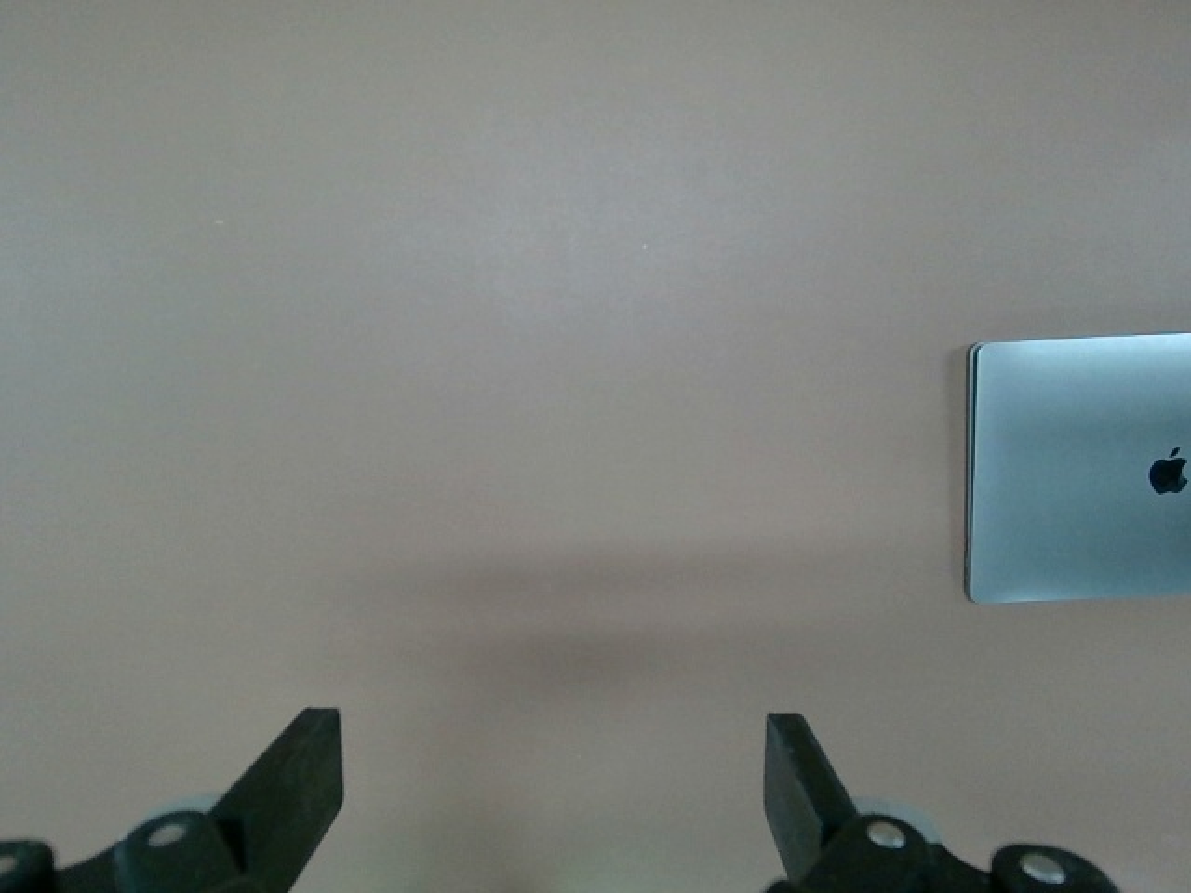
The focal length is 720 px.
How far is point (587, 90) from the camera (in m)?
0.537
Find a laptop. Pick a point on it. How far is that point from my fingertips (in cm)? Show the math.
Where the fingertips would meet: at (556, 727), depth ≈ 16.4 cm
Laptop: at (1076, 419), depth ≈ 56.3 cm
Forward = object depth - fingertip depth = 56.3 - 16.4 = 39.9 cm
Right of the fingertips ≈ 38.5 cm
Down from the fingertips ≈ -9.0 cm
Distance = √(forward² + right² + down²) = √(39.9² + 38.5² + (-9.0)²) = 56.2 cm
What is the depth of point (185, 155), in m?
0.544
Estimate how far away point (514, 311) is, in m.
0.557
